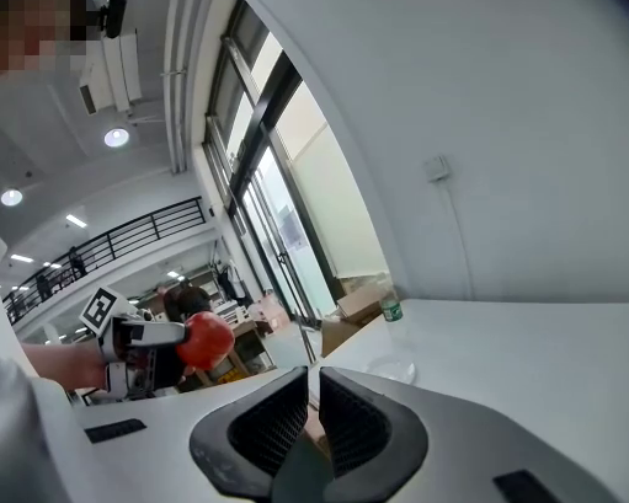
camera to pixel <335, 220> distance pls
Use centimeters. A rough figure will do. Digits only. 158
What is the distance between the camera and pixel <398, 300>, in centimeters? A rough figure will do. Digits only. 55
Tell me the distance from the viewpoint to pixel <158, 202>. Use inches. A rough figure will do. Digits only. 162
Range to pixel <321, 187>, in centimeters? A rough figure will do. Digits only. 158
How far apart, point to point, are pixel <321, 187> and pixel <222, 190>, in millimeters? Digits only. 3206
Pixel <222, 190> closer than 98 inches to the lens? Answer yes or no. no
